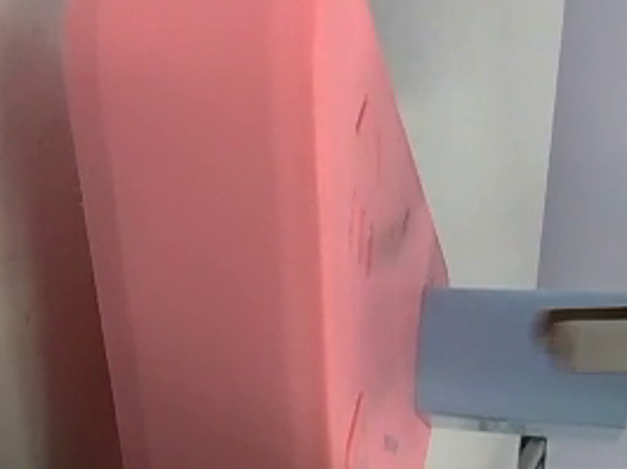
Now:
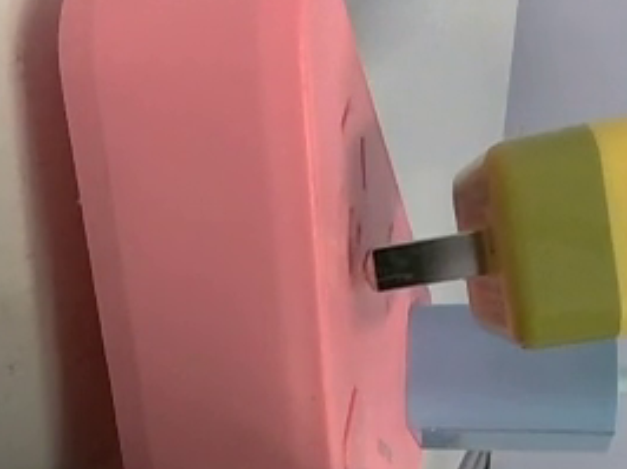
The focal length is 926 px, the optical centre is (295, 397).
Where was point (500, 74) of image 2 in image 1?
[543, 98]
